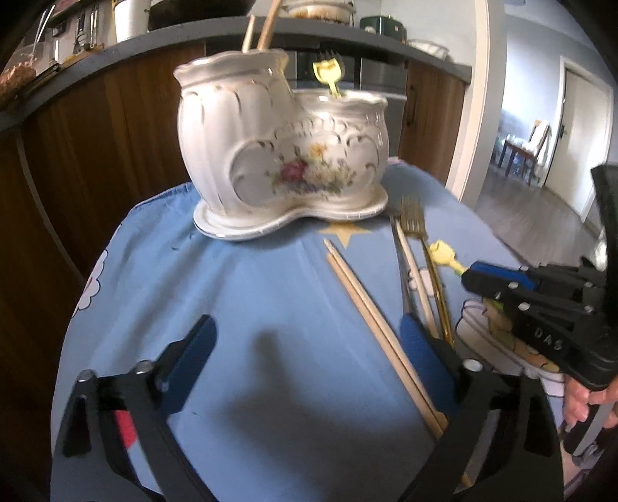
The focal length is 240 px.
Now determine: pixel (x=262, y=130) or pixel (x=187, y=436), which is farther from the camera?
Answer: pixel (x=262, y=130)
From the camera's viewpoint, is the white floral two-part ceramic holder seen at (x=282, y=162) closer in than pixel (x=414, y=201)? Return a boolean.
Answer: true
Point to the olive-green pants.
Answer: not in this picture
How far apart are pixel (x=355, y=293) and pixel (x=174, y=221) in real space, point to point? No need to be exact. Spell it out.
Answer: one hundred ninety millimetres
